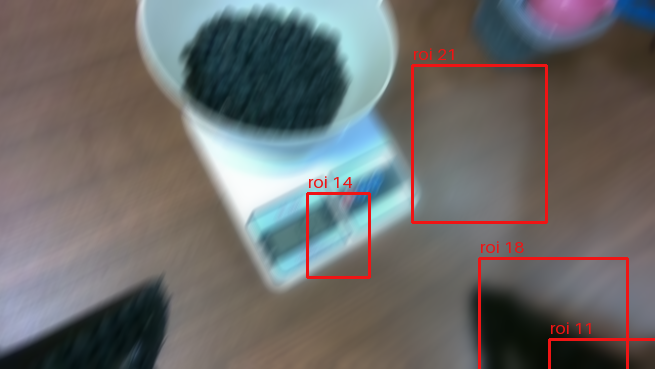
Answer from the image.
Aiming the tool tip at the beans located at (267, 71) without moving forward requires 0.048 m left and 0.037 m up.
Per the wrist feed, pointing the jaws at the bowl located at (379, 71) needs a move up.
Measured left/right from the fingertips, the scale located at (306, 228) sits 0.018 m left.
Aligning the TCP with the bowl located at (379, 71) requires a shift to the right.
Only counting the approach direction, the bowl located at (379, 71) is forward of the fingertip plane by 0.182 m.
